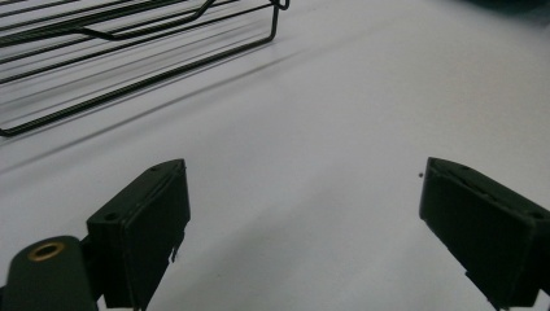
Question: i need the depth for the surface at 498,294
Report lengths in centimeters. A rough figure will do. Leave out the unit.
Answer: 6

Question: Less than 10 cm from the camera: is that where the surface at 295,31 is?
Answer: No

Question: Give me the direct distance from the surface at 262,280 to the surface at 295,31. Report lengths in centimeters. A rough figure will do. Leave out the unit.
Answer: 21

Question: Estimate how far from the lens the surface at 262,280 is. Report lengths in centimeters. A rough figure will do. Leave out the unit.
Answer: 13

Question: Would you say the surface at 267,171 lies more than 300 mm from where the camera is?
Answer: No

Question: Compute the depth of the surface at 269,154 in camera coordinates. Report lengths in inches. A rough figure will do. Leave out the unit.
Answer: 7

